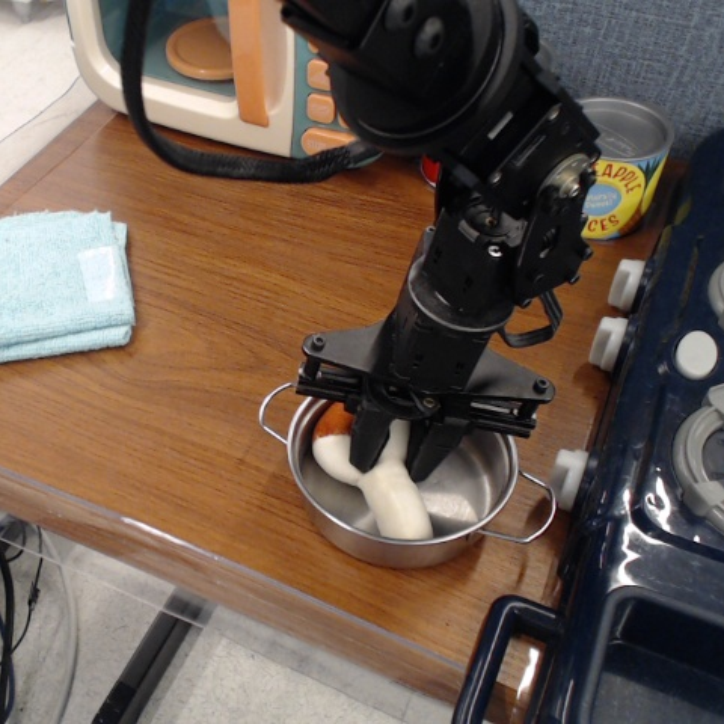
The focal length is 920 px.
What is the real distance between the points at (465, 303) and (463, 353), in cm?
3.1
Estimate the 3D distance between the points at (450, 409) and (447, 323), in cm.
6.4
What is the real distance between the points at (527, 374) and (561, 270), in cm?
6.8
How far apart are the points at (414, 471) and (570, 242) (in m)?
0.14
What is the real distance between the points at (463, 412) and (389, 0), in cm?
21.9
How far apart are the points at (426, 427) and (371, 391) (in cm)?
3.9
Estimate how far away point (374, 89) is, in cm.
21.6
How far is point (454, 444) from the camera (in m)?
0.38
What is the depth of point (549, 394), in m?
0.37
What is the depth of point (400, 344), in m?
0.36
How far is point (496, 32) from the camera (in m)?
0.20
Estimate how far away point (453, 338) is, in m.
0.34
